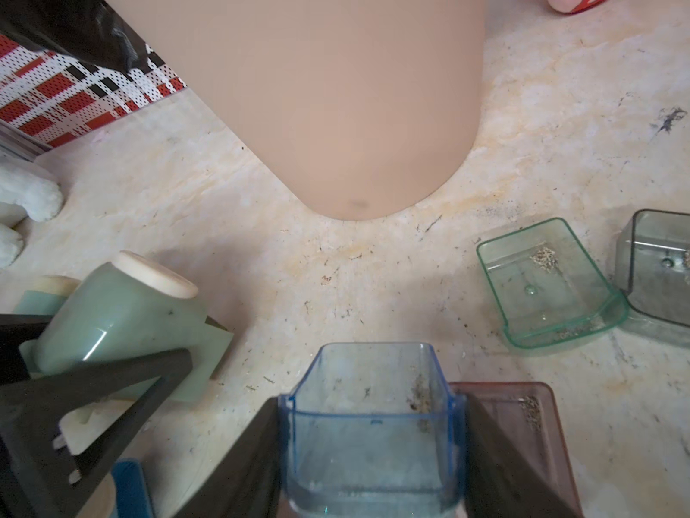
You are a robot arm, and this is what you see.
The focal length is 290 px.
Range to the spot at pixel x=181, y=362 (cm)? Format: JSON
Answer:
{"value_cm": 18.8}
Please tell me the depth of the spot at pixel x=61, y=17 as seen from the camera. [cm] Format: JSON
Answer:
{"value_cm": 16.1}
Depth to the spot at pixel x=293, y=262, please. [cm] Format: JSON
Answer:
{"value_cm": 26.0}
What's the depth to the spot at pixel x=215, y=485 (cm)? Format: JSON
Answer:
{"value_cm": 6.6}
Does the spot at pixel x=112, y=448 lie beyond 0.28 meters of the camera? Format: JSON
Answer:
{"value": false}
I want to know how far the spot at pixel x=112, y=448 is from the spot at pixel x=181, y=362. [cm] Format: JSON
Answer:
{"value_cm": 4.6}
